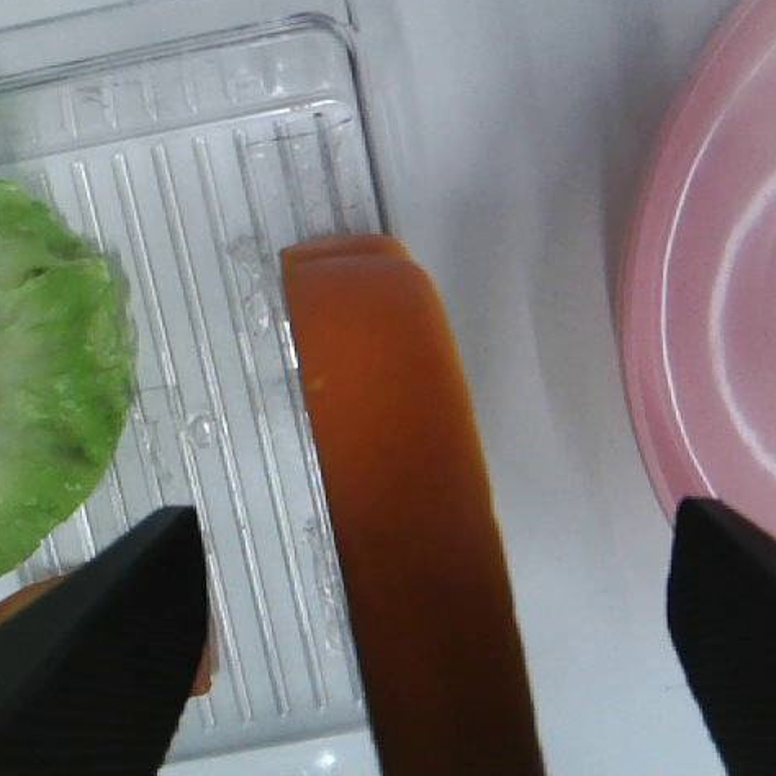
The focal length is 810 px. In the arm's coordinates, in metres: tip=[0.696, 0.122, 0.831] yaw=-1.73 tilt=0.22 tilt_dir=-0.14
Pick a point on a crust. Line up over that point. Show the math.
Crust: at (405, 482)
Where the gripper would land: (433, 559)
Gap right in the image ≈ -0.004 m
Gap up in the image ≈ 0.022 m
Image right, in the arm's axes = (cos(yaw), sin(yaw)) = (cos(-1.73), sin(-1.73)) = (-0.159, -0.987)
Image up, in the arm's axes = (-sin(yaw), cos(yaw)) = (0.987, -0.159)
Move = gap right · image right + gap up · image up = -0.004 · (-0.159, -0.987) + 0.022 · (0.987, -0.159) = (0.022, 0.000) m
Target = tip + move = (0.696, 0.122) + (0.022, 0.000) = (0.718, 0.122) m
Distance to move = √(0.022² + 0.000²) = 0.022 m
Lined up before the move (within 0.02 m)? 0.022 ≥ 0.02, so no
